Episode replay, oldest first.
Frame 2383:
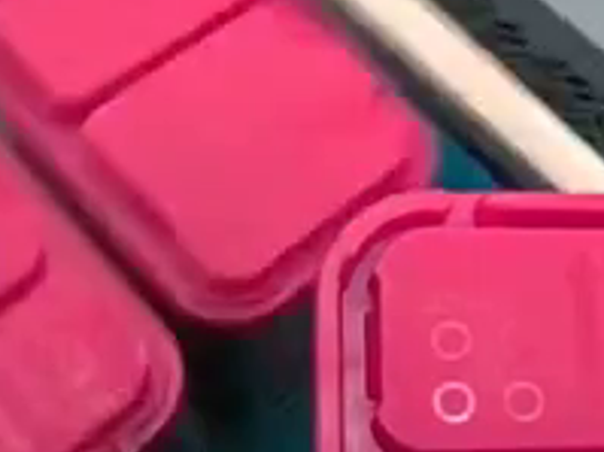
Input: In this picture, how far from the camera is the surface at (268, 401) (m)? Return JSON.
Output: {"result_m": 0.161}
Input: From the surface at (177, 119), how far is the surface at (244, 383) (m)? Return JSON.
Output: {"result_m": 0.042}
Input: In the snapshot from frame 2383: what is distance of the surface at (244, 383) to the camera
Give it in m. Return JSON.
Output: {"result_m": 0.161}
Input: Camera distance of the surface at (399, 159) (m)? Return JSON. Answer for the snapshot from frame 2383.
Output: {"result_m": 0.160}
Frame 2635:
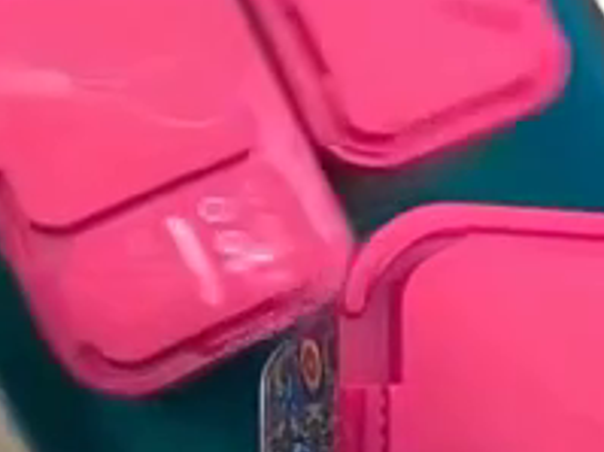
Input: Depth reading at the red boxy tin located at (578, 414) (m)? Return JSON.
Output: {"result_m": 0.087}
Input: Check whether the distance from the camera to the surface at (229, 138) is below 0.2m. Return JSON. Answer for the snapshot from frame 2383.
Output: {"result": true}
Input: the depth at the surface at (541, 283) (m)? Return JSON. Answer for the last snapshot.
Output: {"result_m": 0.090}
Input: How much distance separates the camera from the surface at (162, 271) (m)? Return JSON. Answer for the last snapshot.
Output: {"result_m": 0.159}
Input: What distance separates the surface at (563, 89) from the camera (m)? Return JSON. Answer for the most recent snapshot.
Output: {"result_m": 0.175}
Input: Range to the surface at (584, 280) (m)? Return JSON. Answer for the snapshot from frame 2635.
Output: {"result_m": 0.091}
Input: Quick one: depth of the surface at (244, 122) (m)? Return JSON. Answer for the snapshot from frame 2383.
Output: {"result_m": 0.158}
